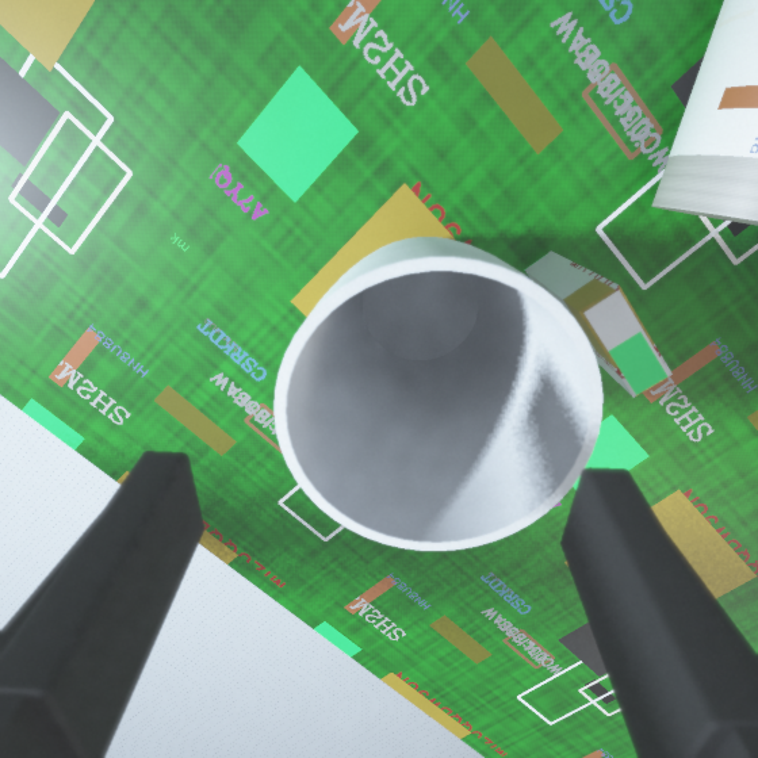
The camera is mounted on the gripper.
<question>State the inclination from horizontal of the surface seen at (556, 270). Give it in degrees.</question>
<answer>~90°</answer>
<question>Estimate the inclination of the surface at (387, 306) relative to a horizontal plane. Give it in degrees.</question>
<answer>~0°</answer>
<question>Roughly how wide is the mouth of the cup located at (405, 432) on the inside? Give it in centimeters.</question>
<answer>~6.4 cm</answer>
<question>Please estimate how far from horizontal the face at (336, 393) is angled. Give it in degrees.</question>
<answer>~86°</answer>
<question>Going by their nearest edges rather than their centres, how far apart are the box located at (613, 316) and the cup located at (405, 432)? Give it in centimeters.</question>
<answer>~1.0 cm</answer>
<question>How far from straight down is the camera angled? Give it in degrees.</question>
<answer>~23°</answer>
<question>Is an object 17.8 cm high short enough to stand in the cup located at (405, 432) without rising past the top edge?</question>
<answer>no</answer>
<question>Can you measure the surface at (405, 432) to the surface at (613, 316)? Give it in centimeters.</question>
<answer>~7.0 cm</answer>
